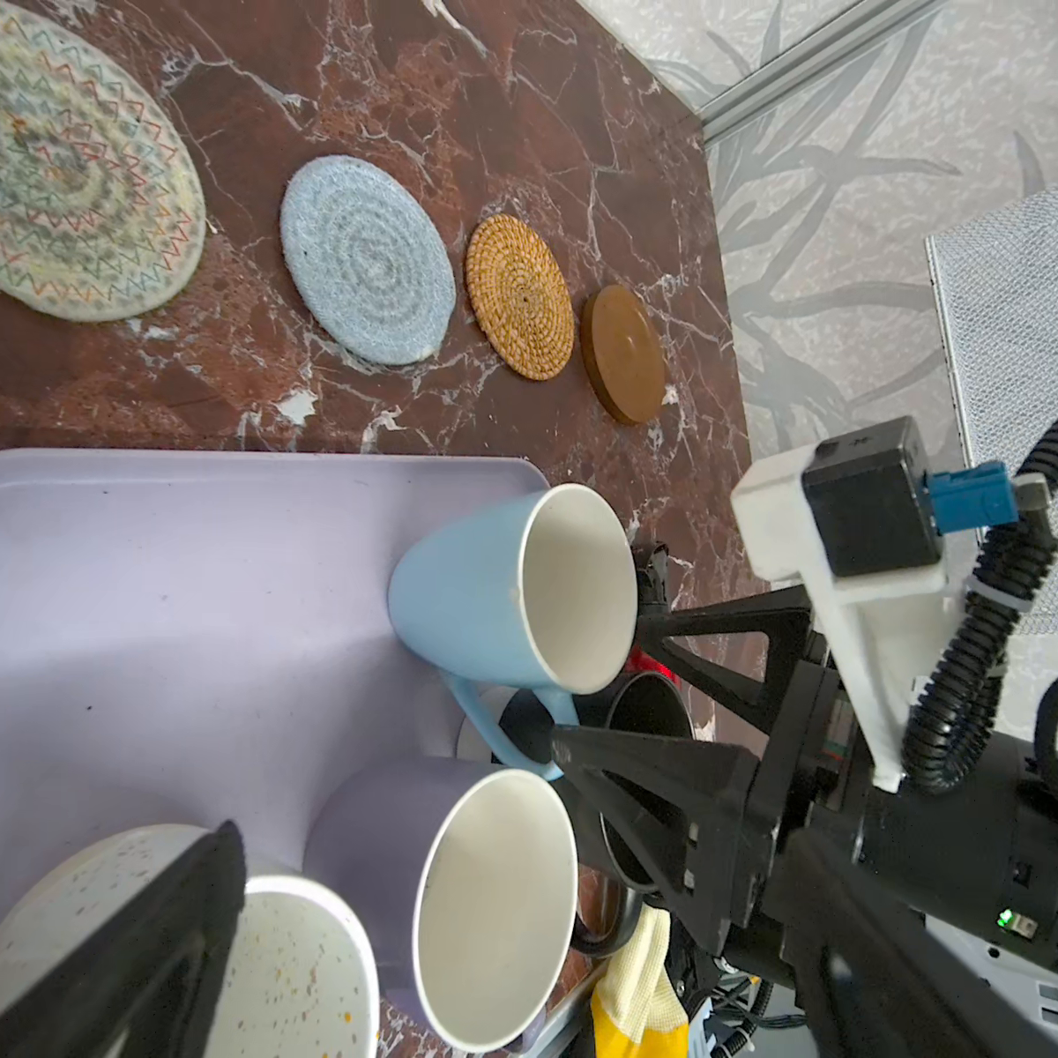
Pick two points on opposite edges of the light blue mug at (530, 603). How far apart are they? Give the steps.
Real span ≈ 9.3 cm
Opposite edges: (459, 518), (601, 688)
Span in pixels = sqrt((601 - 459)^2 + (688 - 518)^2) = 222 px
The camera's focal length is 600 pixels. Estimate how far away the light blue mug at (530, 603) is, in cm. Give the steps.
Depth = focal length * real span / span in pixels = 600 * 9.3 / 222 = 25.1 cm
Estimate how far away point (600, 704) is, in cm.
26.7
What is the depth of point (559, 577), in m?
0.300
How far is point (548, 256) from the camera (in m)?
0.441
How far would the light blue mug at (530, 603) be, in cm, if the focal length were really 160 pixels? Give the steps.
Depth = focal length * real span / span in pixels = 160 * 9.3 / 222 = 6.7 cm
